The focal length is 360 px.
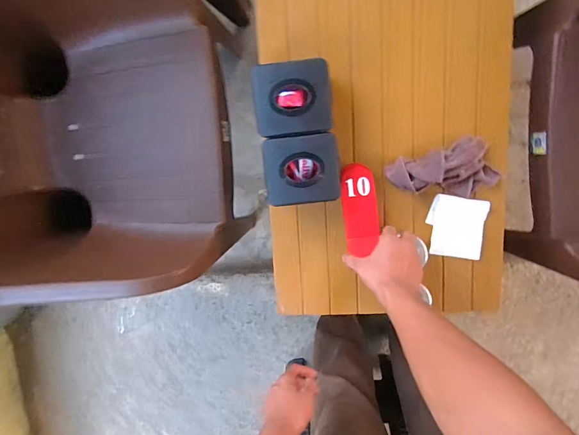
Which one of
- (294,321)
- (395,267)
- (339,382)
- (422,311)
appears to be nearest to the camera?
(422,311)

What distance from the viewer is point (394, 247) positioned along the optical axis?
0.545 meters

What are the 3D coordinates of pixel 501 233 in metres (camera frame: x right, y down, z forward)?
(0.400, 0.031, 0.685)

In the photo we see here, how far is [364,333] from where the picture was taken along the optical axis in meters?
0.950

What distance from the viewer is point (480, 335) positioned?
43.48 inches

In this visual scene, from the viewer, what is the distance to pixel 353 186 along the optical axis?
2.202 feet

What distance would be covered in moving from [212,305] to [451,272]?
0.737m

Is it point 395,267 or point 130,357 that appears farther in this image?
point 130,357

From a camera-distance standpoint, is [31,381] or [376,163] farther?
[31,381]

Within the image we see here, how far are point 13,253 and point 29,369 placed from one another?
72.4cm

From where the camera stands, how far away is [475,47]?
0.645m

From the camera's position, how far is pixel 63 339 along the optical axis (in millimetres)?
1235

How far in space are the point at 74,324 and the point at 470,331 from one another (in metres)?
1.282

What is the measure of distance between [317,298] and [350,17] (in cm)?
53.6

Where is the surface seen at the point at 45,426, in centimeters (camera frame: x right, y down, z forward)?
(-88.3, 75.8, 131.8)

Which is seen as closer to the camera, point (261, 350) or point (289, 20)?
point (289, 20)

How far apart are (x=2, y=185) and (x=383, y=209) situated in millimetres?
758

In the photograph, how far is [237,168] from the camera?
1135 mm

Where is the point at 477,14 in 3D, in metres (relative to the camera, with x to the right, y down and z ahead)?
(0.328, -0.353, 0.634)

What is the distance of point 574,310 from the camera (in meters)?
1.103

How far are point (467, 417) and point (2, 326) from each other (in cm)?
131.9

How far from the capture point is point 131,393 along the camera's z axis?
1.231 meters

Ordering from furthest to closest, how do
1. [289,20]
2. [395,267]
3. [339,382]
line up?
[339,382]
[289,20]
[395,267]
